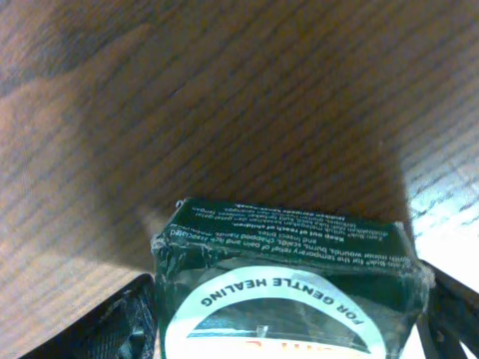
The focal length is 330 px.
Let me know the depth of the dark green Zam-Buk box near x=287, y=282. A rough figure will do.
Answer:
Around 72 millimetres.
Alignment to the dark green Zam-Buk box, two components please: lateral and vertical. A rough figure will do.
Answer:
Right by 3 millimetres, up by 20 millimetres.
